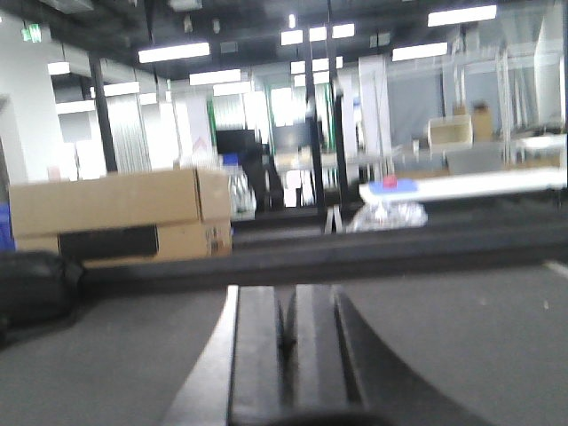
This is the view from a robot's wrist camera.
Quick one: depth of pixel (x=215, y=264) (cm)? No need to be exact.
Around 97 cm.
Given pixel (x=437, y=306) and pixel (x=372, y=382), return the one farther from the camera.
Pixel (x=437, y=306).
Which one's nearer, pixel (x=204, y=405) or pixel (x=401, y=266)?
Pixel (x=204, y=405).
